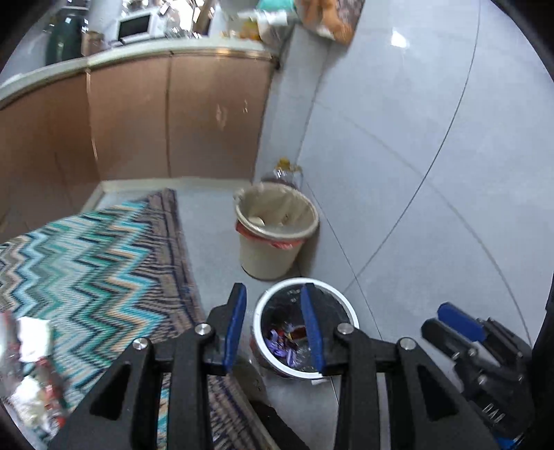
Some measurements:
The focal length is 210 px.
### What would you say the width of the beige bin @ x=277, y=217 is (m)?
0.234 meters

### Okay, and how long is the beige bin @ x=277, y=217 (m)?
0.343 meters

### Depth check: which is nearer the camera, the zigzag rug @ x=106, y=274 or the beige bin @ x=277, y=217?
the zigzag rug

